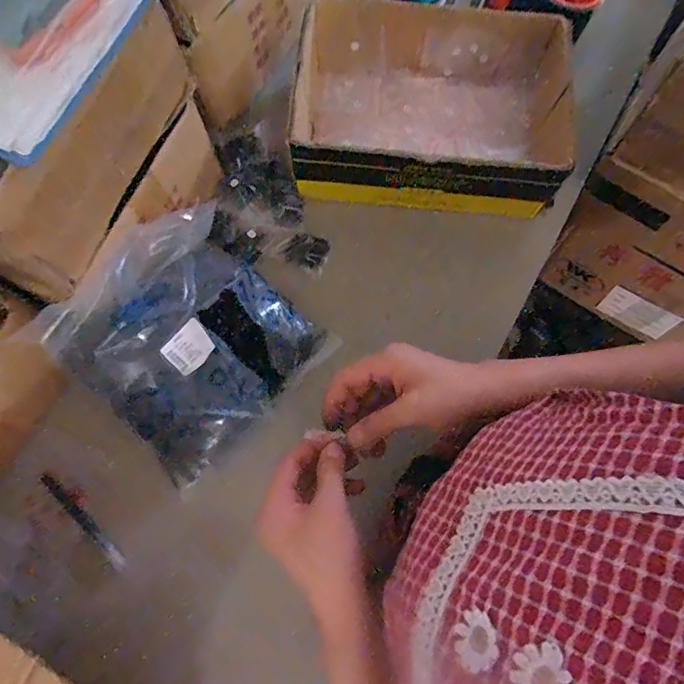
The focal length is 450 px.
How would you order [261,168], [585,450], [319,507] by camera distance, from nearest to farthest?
[585,450] < [319,507] < [261,168]

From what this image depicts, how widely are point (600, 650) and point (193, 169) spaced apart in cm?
53.9

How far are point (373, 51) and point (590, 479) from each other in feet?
1.916

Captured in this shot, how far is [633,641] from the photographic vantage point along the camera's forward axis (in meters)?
0.176

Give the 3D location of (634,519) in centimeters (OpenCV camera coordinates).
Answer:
(12.8, 7.8, 19.6)

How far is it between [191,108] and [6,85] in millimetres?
198

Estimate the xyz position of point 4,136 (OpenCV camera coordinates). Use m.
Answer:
(-0.222, -0.135, 0.302)

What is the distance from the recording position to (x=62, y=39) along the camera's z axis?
31.1cm

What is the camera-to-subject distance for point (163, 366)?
45.1cm

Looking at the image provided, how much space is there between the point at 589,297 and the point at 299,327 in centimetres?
49.0

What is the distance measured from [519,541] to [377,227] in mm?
420

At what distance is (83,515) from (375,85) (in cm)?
61.7

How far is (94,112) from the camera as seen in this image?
364mm

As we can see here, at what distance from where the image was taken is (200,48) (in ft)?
1.621

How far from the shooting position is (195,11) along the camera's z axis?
0.463 m

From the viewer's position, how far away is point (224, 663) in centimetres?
45.5

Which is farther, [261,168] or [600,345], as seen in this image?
[600,345]

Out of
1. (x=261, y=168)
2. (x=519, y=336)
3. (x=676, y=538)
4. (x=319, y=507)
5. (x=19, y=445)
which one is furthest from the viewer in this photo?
(x=519, y=336)

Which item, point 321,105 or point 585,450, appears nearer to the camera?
point 585,450

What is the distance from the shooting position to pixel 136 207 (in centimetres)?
44.3

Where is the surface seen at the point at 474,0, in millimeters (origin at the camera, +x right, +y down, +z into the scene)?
(189, -487, 661)

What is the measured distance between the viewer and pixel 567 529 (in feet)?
0.712

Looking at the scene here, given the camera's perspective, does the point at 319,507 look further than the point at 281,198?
No
